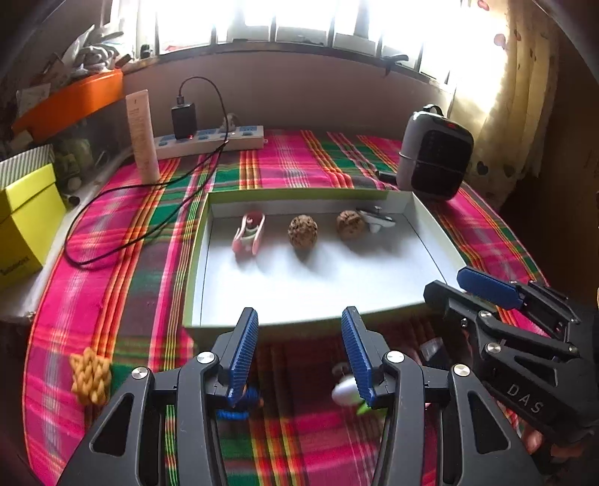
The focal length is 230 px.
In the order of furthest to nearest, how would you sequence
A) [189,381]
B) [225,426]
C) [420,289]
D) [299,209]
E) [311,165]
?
1. [311,165]
2. [299,209]
3. [420,289]
4. [225,426]
5. [189,381]

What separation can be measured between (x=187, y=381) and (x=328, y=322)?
0.309ft

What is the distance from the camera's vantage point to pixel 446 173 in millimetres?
277

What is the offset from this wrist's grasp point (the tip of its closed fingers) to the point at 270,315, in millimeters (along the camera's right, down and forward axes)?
(-22, 13, 42)

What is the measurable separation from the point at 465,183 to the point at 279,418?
0.567 metres

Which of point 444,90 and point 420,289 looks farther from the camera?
point 444,90

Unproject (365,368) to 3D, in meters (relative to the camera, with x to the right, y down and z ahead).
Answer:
(0.024, 0.041, 0.073)

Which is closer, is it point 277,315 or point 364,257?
point 277,315

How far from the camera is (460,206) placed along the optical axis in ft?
1.085

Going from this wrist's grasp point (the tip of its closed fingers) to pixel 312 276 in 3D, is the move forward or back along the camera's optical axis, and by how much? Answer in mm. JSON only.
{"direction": "forward", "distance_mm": 71}

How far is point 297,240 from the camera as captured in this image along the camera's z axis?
0.206m

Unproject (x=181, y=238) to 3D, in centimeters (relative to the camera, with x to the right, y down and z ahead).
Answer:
(-12.4, -1.6, 22.0)

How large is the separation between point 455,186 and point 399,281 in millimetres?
216

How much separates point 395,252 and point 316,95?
0.458 m

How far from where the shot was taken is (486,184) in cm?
59.2

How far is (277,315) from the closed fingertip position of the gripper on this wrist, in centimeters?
4.7

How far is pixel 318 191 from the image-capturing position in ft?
0.784

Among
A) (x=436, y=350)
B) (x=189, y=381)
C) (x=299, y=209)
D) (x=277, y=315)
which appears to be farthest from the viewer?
(x=299, y=209)

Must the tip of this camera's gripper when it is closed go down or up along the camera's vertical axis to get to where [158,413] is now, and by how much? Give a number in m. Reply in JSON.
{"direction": "down", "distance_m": 0.021}

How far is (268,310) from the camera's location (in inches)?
6.91

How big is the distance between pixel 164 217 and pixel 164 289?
105 millimetres

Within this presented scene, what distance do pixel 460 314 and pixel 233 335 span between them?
4.60 inches

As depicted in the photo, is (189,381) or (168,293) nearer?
(189,381)

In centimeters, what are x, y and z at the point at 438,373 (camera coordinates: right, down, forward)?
(5.2, 4.5, 6.7)

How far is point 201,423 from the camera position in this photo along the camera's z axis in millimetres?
46

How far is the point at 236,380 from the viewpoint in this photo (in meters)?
0.071

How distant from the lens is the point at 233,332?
0.307 feet
